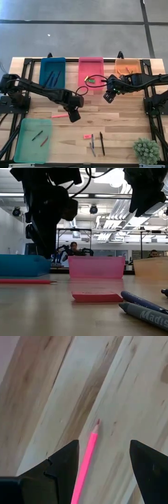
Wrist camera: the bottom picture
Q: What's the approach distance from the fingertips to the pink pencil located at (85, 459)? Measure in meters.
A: It's 0.045 meters.
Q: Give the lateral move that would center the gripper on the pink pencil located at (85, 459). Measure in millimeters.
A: About 19 millimeters to the left, I think.
